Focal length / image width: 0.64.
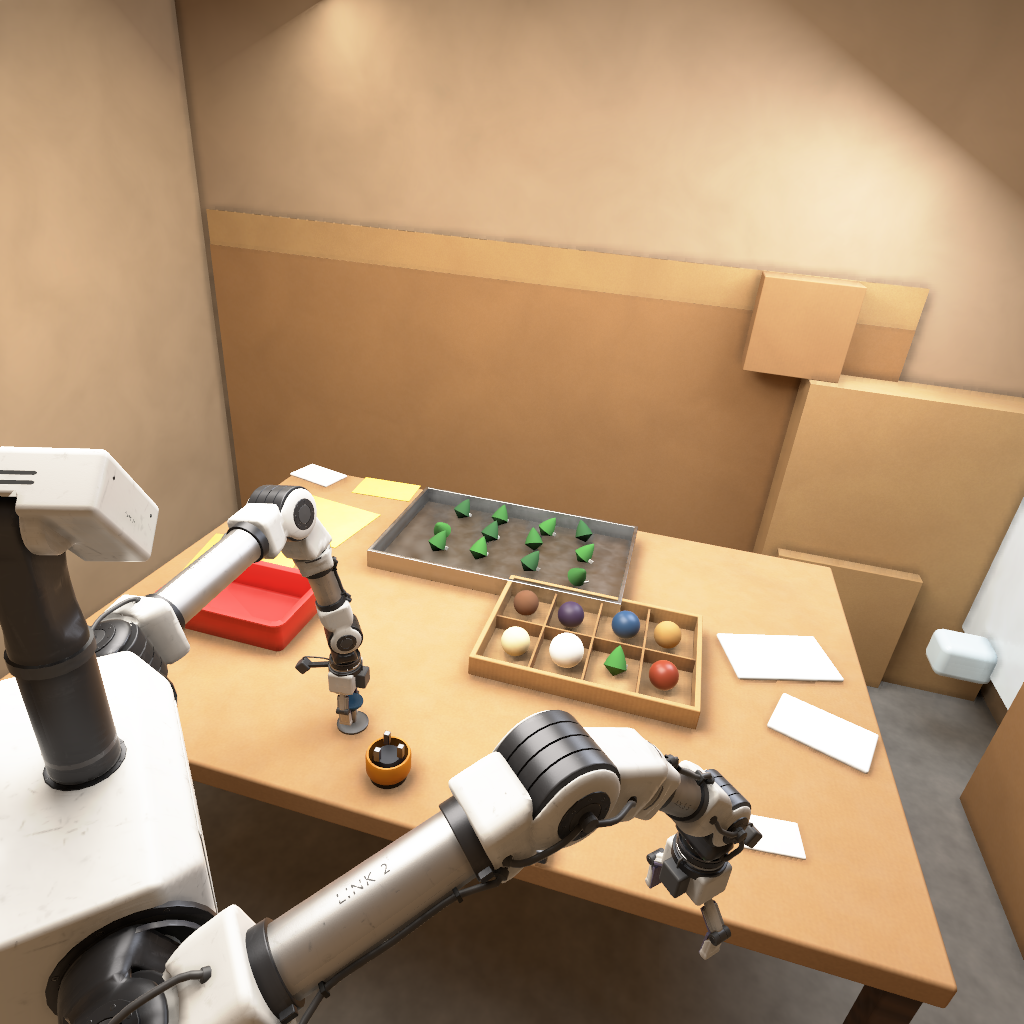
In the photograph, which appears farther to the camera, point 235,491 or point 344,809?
point 235,491

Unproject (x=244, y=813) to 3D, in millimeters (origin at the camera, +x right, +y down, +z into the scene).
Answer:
(-850, 958, 2139)

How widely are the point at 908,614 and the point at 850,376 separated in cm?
99.4

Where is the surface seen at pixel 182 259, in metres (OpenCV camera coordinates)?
(-1.499, -1.149, 3.062)

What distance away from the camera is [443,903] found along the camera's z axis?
1.813ft

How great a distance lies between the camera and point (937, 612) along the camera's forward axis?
9.060ft

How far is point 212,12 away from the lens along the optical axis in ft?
8.971

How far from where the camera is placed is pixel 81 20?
2.383 meters

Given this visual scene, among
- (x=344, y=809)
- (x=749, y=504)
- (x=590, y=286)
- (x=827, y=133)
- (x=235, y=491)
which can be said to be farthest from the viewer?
(x=235, y=491)

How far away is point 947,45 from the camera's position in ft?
7.198

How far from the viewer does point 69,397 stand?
8.606 ft

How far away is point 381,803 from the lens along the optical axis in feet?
4.268

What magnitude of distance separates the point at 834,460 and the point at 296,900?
2.376 m

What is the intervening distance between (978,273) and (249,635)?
2.726 metres

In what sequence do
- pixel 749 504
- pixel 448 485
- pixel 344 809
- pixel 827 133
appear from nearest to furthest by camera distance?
pixel 344 809 < pixel 827 133 < pixel 749 504 < pixel 448 485

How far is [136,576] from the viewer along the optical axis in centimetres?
315.5

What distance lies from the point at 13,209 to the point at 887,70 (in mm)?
2982

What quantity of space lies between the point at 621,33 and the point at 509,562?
1.937 m

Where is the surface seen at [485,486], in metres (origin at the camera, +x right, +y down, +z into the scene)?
(-0.130, -0.126, 3.313)

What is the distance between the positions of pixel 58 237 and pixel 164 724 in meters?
2.477

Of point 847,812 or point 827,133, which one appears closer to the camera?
point 847,812

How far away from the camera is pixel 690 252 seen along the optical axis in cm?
265.4
